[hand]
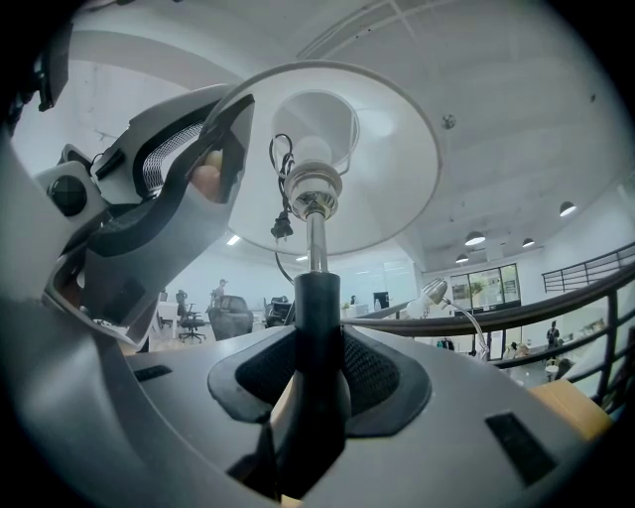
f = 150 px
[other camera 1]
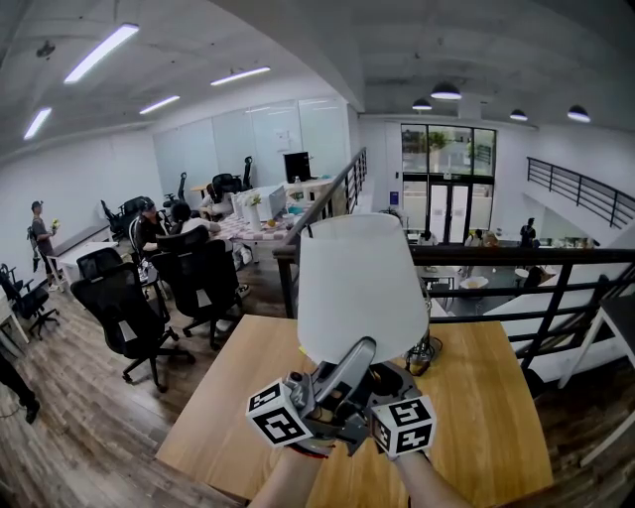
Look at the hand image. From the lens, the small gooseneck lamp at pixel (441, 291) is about 1.0 feet away.
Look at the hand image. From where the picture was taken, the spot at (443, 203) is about 10.4 feet away.
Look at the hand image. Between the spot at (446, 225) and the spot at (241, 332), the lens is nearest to the spot at (241, 332).
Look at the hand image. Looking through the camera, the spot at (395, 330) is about 2.1 feet away.
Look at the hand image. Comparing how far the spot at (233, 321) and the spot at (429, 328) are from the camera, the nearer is the spot at (429, 328).
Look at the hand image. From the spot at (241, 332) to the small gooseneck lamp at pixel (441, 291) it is 5.3 feet.
